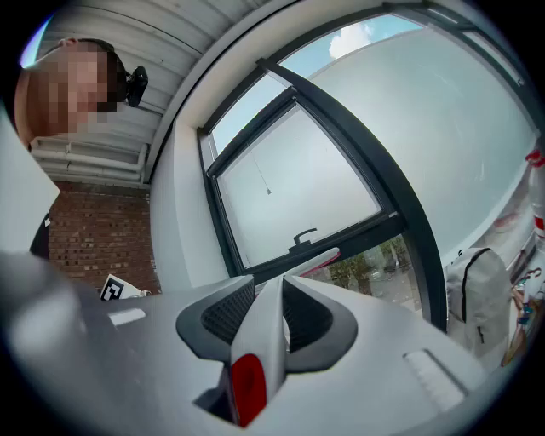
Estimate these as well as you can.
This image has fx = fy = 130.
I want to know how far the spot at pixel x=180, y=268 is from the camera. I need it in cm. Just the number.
62

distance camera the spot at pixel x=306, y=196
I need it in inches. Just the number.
25

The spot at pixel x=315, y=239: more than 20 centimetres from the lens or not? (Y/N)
Y

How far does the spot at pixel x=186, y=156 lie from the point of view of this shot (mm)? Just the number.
908

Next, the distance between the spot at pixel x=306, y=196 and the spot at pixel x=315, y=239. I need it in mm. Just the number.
217

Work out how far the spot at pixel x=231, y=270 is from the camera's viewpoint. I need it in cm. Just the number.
74

